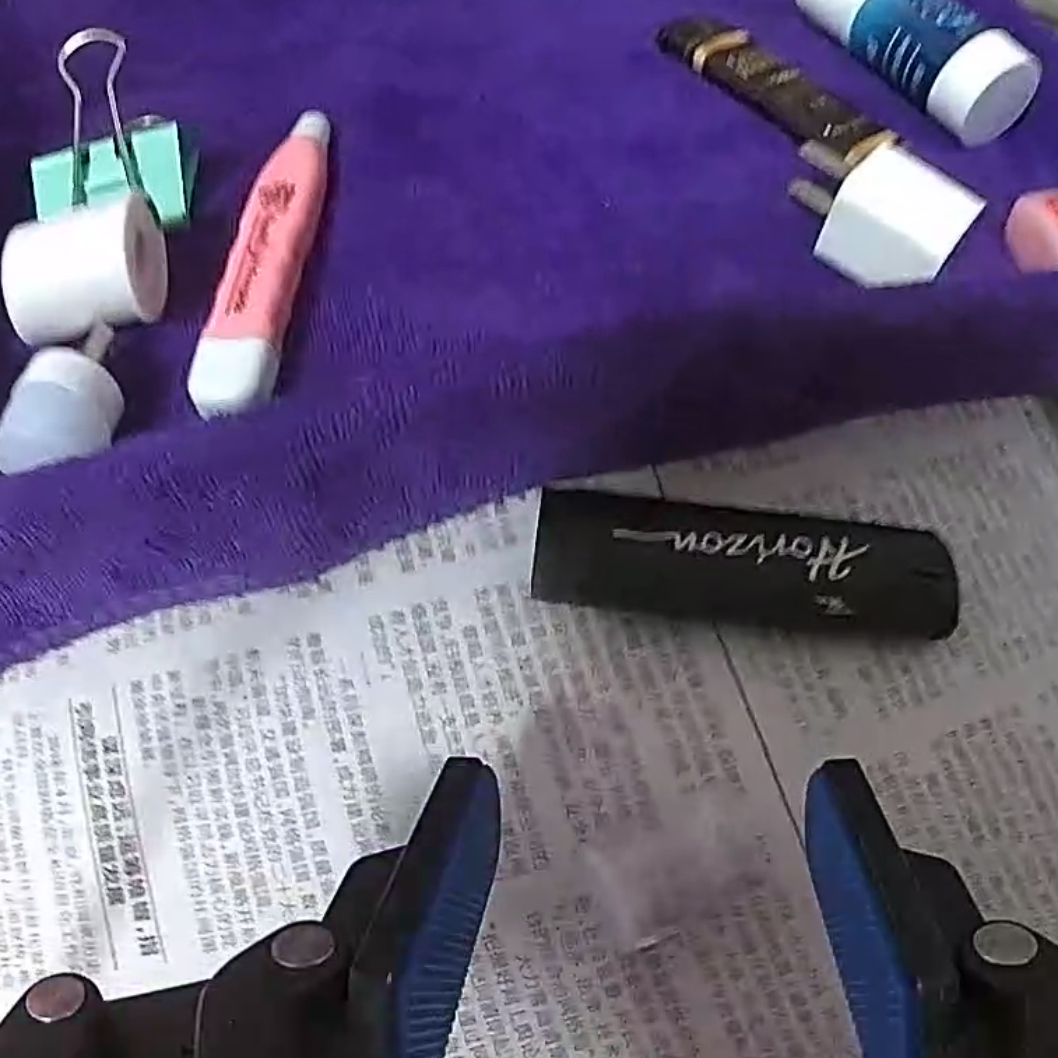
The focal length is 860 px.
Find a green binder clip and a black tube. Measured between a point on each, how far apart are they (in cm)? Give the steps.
Green binder clip: at (113, 167), depth: about 15.9 cm
Black tube: at (744, 565), depth: about 15.0 cm
Difference across the image: about 17.2 cm
Depth difference = 15.9 - 15.0 = 0.9 cm
Straight-line distance = sqrt(difference across the image^2 + depth difference^2) = sqrt(17.2^2 + 0.9^2) = 17.2 cm
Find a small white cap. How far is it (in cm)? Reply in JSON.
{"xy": [58, 418], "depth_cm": 12.9}
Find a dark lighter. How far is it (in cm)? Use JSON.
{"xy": [765, 83], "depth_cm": 20.8}
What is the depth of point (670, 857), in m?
0.139
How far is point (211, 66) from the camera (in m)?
0.200
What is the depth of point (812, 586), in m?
0.151
